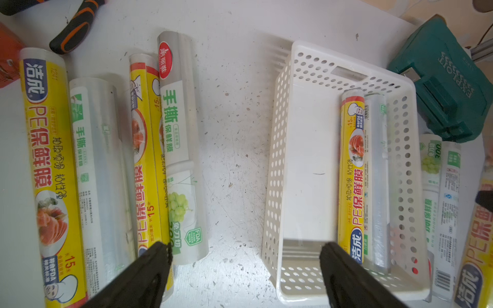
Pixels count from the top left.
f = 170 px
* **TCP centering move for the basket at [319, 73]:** Right by 13.1 cm, up by 6.8 cm.
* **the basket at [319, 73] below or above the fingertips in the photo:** Above.
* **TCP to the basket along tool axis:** 27.2 cm.
